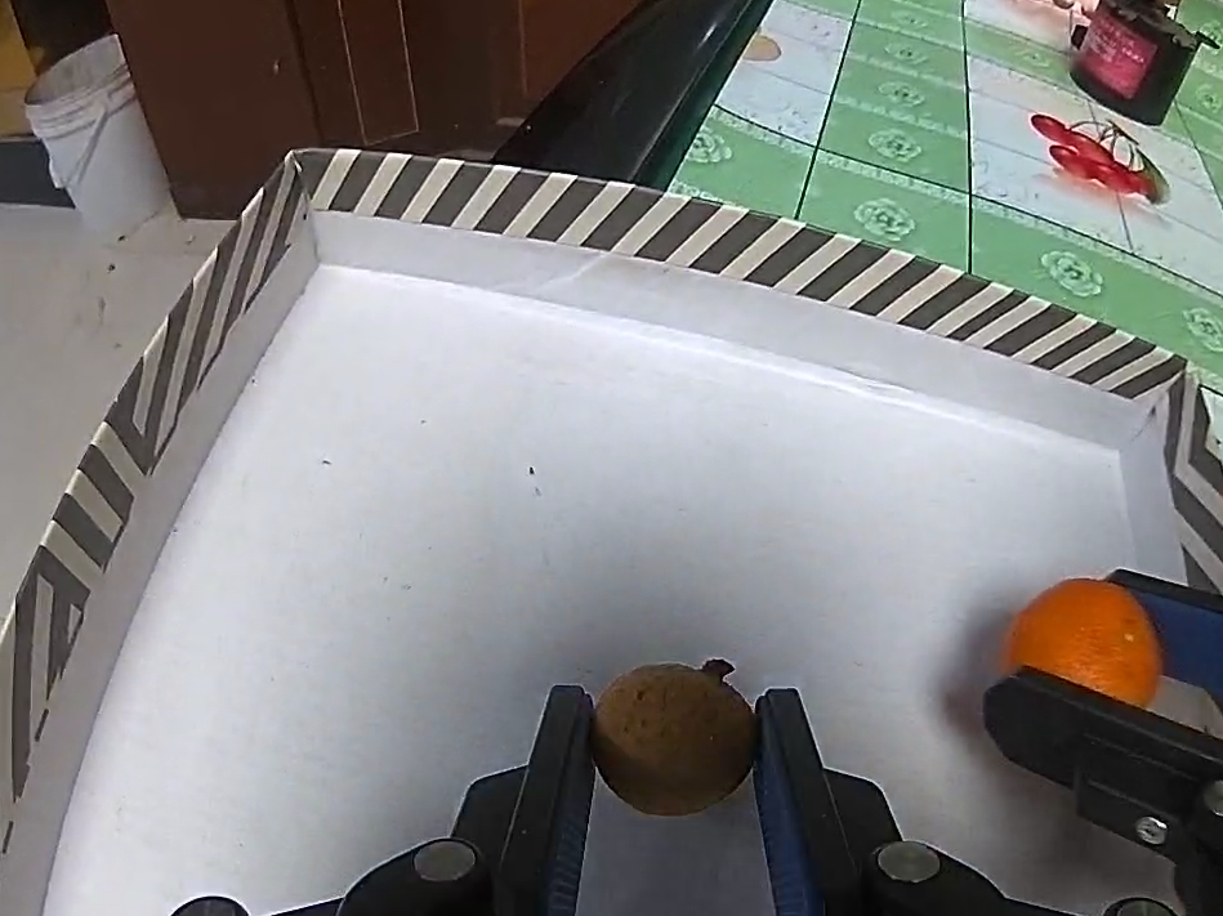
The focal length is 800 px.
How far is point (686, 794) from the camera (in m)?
0.109
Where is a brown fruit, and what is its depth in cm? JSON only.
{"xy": [675, 740], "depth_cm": 10.9}
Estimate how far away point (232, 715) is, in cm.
12.8
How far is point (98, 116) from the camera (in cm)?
107.9
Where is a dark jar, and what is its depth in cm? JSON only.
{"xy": [1133, 53], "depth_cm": 28.9}
